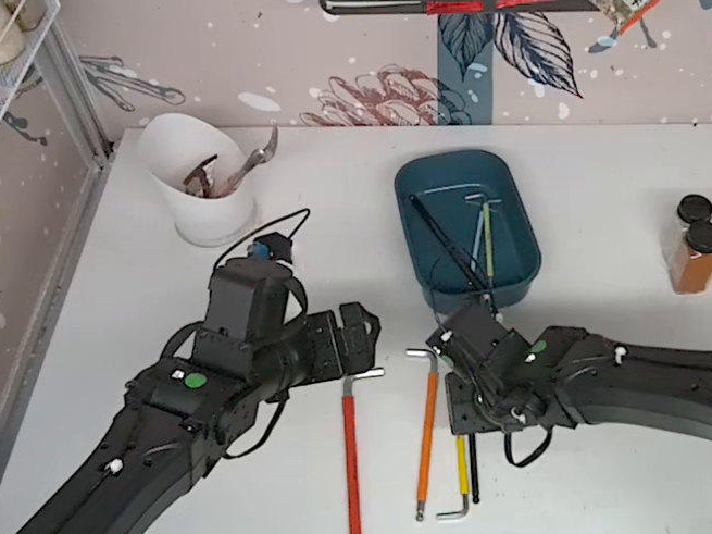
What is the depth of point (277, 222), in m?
0.64
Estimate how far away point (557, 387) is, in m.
0.66
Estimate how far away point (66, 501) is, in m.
0.49
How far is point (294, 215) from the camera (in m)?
0.66
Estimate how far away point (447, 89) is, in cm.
123.0
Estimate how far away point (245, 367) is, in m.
0.63
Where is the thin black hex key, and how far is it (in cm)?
(471, 276), 106.2 cm
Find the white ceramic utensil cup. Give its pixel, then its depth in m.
(198, 165), 1.049 m
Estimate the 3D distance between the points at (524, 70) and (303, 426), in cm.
62.0
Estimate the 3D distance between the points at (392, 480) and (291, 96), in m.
0.61
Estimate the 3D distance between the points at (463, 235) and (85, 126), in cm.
61.3
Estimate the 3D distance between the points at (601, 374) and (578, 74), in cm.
68.8
